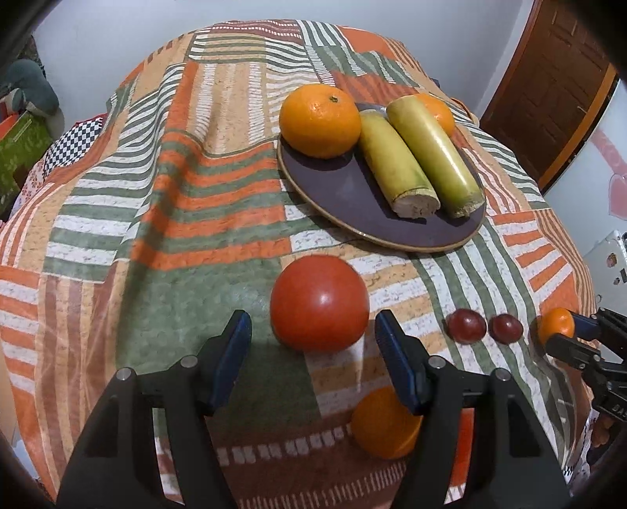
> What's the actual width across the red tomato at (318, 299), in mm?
Probably around 44 mm.
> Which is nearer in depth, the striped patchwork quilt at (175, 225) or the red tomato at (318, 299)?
The red tomato is in front.
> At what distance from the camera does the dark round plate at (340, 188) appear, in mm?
Roughly 175 mm.
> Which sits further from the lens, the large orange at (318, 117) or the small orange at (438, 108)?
It would be the small orange.
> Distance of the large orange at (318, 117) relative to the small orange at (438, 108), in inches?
approx 5.3 in
